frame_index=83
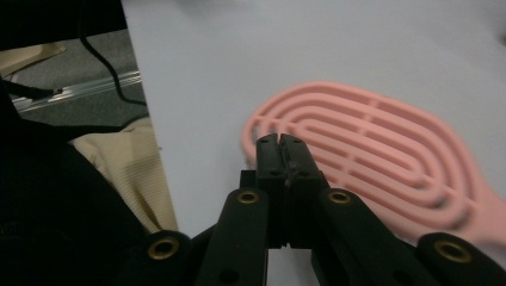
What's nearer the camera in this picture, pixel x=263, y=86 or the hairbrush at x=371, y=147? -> the hairbrush at x=371, y=147
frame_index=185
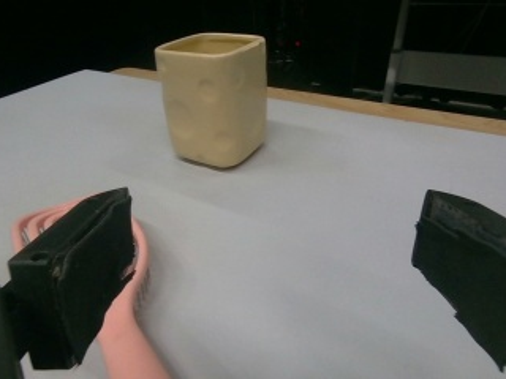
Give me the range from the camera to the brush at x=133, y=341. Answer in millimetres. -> approximately 164 mm
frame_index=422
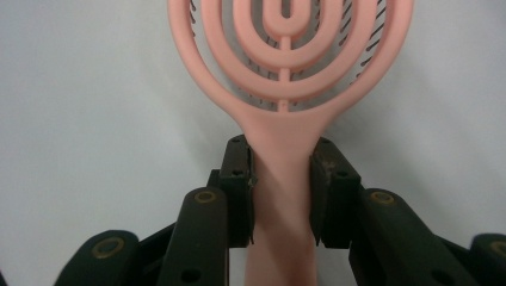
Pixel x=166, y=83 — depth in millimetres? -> approximately 121 mm
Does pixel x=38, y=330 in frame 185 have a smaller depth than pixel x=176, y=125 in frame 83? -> yes
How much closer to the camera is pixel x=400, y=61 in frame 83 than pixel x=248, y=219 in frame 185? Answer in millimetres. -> 60 mm
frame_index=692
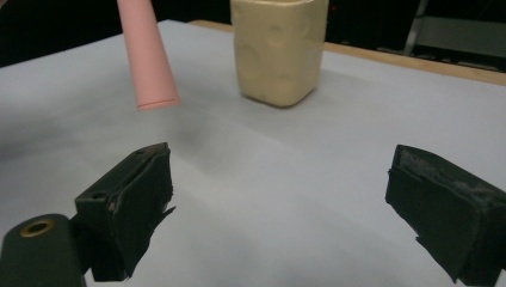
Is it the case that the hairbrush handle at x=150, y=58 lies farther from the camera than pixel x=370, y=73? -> no
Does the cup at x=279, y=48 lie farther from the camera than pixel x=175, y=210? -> yes
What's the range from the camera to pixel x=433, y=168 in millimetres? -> approximately 74 mm
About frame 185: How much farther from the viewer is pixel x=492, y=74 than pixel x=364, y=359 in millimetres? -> approximately 1256 mm
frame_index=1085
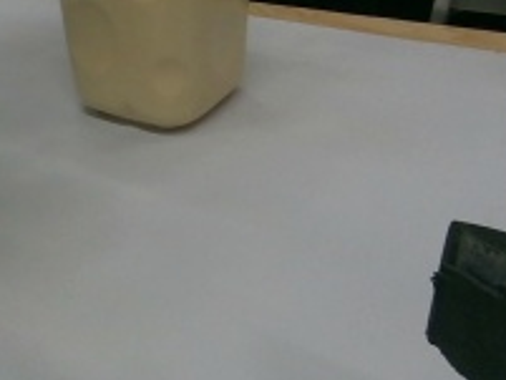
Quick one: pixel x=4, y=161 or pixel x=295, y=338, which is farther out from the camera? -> pixel x=4, y=161
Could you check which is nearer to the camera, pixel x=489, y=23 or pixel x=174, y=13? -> pixel x=174, y=13
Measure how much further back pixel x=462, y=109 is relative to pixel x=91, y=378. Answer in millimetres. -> approximately 160 mm
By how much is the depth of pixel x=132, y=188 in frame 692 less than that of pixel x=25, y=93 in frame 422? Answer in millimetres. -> 54 mm
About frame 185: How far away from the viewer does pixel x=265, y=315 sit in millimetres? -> approximately 205 mm
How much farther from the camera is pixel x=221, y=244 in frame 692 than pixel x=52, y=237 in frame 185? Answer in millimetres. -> 107 mm
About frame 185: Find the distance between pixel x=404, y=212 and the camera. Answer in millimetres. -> approximately 279 mm
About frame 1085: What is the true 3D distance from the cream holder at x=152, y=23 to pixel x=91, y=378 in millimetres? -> approximately 167 mm
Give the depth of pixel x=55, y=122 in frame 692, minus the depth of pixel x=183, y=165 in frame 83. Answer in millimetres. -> 143 mm
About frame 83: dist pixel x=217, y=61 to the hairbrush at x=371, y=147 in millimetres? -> approximately 157 mm
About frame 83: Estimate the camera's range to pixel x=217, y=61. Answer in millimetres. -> approximately 227 mm
